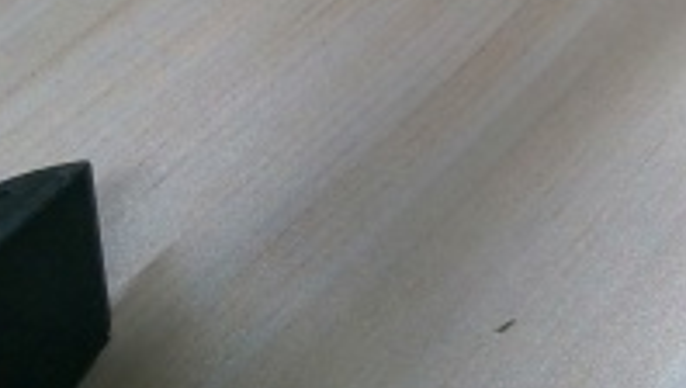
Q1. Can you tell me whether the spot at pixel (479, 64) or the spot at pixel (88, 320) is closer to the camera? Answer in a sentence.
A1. Of the spot at pixel (479, 64) and the spot at pixel (88, 320), nearest the camera position is the spot at pixel (88, 320).

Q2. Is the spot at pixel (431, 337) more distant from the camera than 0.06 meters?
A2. Yep

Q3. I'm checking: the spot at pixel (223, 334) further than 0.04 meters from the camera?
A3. Yep

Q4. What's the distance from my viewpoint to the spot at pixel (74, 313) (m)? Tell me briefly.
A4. The depth of the spot at pixel (74, 313) is 0.080 meters.

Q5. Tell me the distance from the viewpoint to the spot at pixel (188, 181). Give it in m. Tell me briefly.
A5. The spot at pixel (188, 181) sits 0.109 meters from the camera.

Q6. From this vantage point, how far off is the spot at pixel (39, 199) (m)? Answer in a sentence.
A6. From the viewpoint of this photo, the spot at pixel (39, 199) is 0.075 meters away.

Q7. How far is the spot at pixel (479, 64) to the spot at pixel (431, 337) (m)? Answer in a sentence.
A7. Taking depth into account, the spot at pixel (479, 64) and the spot at pixel (431, 337) are 0.042 meters apart.

